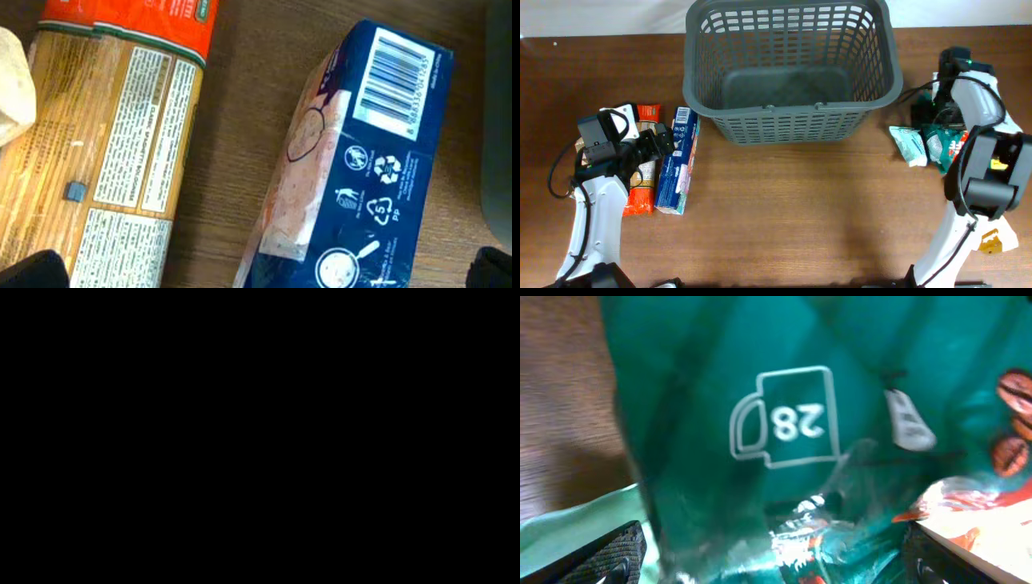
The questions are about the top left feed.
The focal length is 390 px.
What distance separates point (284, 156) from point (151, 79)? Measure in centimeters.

~7.4 centimeters

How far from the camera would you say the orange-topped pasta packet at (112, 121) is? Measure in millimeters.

~184 millimeters

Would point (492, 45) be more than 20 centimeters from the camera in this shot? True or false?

true

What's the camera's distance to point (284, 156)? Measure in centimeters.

~19.2 centimeters

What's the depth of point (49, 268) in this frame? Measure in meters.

~0.086 meters

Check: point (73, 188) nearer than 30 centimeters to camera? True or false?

true

